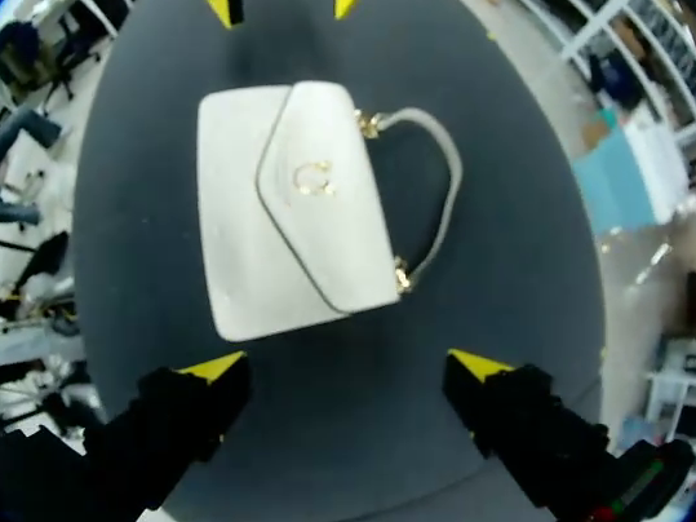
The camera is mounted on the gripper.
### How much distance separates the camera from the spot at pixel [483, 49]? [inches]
Roughly 12.1 in from the viewpoint.

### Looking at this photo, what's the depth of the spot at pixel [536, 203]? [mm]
279 mm or so.

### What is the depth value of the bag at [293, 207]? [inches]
Roughly 7.1 in.

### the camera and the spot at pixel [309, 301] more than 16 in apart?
No.

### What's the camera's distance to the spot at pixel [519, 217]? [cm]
27.3 cm or so.

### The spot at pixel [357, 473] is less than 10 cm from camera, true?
No.

